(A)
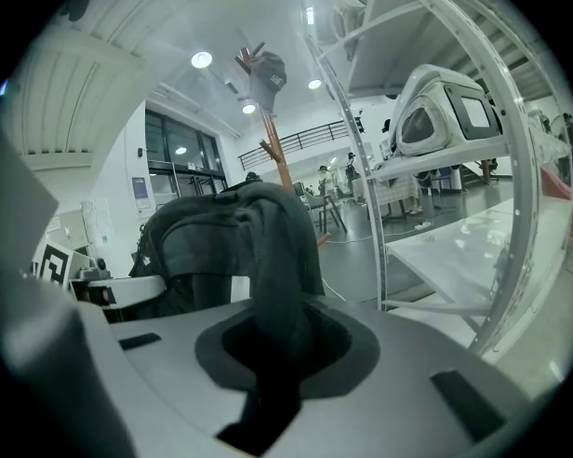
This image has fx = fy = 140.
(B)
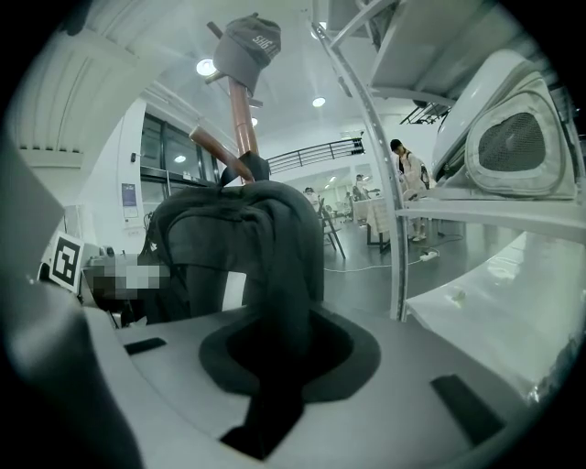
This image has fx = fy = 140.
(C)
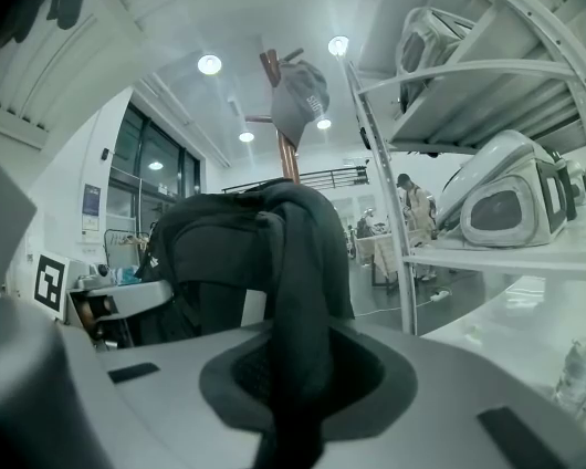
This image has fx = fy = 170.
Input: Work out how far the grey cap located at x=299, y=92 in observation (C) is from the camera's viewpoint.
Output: 1.0ft
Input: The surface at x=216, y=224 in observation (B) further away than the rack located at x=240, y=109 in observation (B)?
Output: No
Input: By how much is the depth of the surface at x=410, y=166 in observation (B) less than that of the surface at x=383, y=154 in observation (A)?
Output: 8.0ft
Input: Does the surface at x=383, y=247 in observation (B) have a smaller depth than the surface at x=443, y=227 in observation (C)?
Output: No
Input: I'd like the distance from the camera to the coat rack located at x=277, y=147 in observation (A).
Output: 1.4ft
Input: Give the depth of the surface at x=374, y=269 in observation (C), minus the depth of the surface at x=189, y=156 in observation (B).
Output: -4.2ft
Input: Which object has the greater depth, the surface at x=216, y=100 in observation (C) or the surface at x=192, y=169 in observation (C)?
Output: The surface at x=192, y=169 in observation (C)
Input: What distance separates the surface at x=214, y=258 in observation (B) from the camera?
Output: 0.4ft
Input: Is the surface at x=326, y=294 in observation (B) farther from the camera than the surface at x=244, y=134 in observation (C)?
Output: No
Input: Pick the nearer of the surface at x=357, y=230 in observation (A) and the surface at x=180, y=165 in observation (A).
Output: The surface at x=357, y=230 in observation (A)
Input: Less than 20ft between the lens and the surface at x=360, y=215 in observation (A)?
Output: Yes
